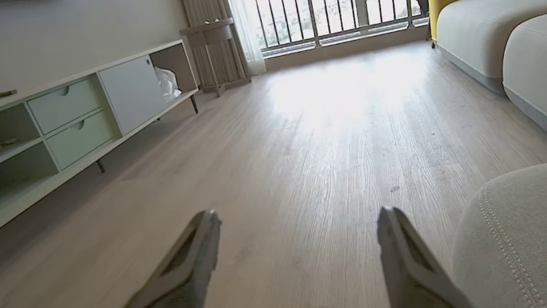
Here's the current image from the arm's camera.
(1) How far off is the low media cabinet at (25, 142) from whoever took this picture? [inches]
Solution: 56.8
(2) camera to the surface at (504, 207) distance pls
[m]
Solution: 0.412
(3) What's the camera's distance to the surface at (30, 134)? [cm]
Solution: 146.7
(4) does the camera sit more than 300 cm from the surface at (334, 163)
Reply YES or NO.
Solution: NO
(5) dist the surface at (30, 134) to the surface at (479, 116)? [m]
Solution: 1.671
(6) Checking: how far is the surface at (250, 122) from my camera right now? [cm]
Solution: 218.5
